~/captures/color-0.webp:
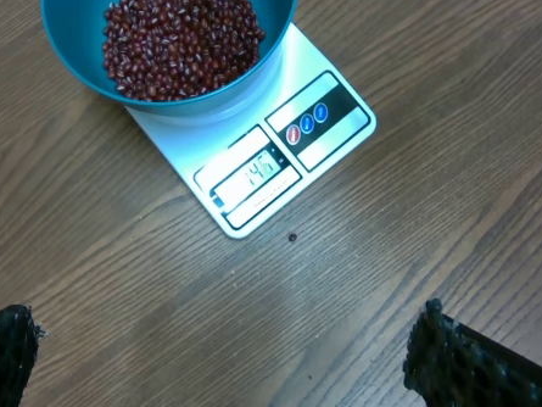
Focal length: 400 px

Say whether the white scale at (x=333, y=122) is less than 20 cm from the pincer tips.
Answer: No.
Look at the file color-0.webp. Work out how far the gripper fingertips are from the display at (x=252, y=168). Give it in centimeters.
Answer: Roughly 22.0 cm.
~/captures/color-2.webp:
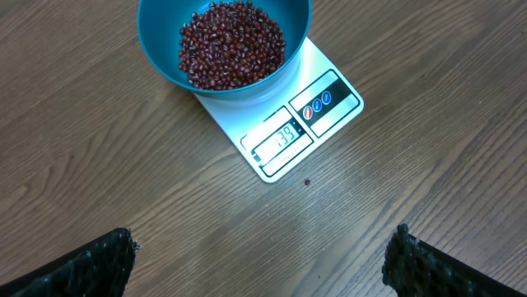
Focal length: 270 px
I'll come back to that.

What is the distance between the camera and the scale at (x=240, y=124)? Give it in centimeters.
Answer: Roughly 31.1 cm.
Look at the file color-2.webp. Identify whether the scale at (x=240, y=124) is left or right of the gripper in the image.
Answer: Left.
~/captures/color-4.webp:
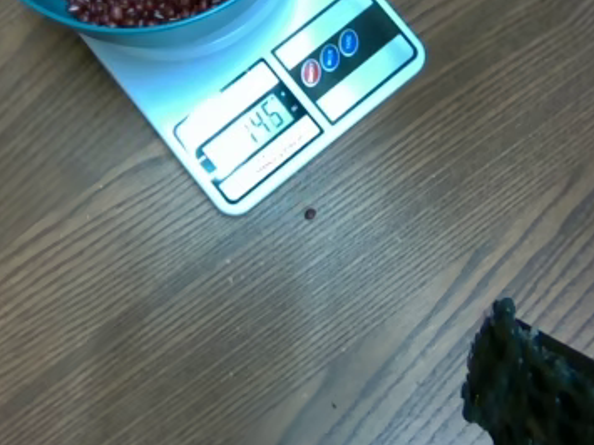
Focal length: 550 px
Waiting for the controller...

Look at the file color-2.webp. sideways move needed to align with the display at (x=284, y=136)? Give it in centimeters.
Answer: 2.3 cm to the right.
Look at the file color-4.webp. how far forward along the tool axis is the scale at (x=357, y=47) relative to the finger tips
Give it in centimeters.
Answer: Roughly 23.7 cm.
